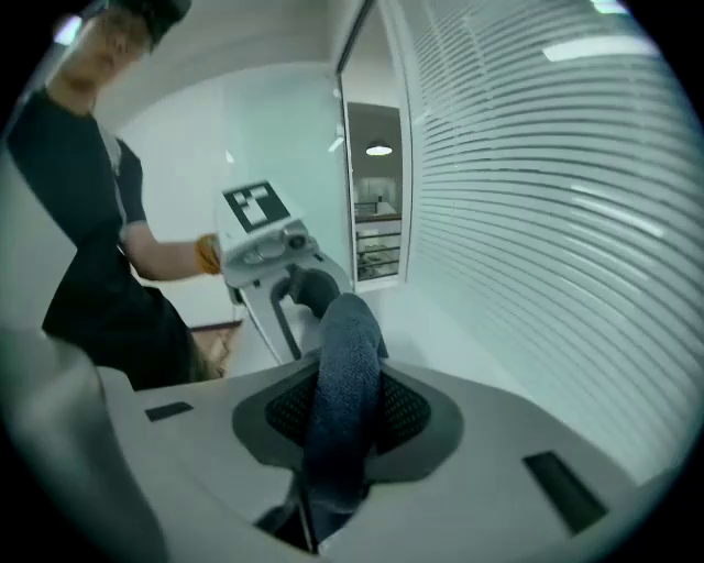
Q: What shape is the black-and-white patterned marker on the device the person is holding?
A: Square
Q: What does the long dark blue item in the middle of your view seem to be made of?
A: Woven fabric
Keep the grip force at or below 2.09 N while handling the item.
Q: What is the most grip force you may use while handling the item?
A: The grip force may be at most 2.09 N.
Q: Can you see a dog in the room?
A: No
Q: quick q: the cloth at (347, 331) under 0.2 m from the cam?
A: yep
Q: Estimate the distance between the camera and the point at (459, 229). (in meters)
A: 0.374 m
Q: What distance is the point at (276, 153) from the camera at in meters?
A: 1.049 m
